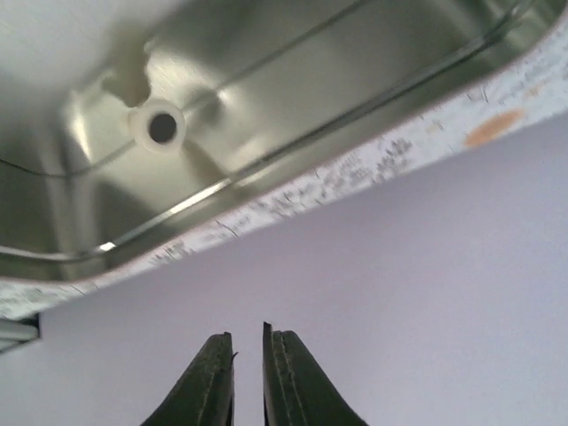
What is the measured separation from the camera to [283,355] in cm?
7.8

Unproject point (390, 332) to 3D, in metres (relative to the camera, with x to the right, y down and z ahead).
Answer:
(0.093, 0.105, 0.343)

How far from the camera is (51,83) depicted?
12.2cm

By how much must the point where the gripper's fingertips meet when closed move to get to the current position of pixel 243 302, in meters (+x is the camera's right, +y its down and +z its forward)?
(-0.032, 0.050, 0.265)

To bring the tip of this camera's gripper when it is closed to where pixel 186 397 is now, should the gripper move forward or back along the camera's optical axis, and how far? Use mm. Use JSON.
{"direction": "back", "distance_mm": 34}

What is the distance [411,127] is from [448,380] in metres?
0.213

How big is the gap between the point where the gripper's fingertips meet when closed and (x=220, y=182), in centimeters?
6.9

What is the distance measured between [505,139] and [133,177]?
1.156 ft

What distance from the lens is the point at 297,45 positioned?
148mm

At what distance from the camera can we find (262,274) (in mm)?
367

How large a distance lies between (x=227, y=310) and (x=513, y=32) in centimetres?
30.6

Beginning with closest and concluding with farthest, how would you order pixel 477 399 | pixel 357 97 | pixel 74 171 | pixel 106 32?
pixel 106 32
pixel 357 97
pixel 74 171
pixel 477 399

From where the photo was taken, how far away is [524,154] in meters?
0.387

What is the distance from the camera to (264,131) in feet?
0.470

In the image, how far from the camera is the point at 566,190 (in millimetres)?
376

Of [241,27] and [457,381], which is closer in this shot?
[241,27]

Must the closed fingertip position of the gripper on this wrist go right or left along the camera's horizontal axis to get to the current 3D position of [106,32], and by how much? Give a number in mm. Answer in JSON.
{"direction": "left", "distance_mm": 48}

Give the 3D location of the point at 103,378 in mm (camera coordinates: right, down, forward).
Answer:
(-172, 157, 344)

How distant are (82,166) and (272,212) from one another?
171 millimetres

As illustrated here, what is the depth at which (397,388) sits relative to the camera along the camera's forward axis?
0.328 m

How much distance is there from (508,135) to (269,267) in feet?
0.837

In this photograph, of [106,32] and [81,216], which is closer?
[106,32]

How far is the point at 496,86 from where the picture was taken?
26.0cm

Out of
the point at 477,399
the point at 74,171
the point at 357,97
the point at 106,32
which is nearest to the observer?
the point at 106,32

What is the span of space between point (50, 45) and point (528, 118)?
0.357 m

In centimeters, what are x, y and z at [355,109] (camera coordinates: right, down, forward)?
(2.4, -3.5, 13.3)
